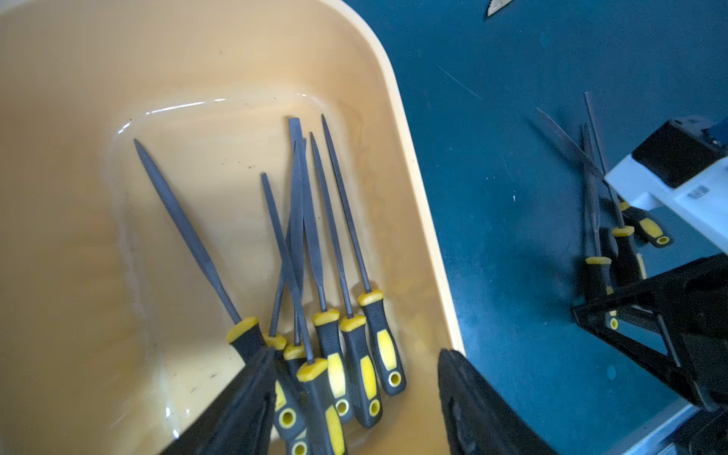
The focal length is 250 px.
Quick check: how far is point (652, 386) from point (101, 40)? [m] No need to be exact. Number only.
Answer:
0.45
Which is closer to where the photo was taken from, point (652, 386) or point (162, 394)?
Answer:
point (162, 394)
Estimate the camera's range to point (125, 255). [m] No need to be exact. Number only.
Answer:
0.14
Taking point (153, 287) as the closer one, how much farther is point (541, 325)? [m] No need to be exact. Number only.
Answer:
0.06
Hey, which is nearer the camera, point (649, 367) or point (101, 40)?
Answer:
point (101, 40)
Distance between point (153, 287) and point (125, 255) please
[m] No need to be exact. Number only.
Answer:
0.02
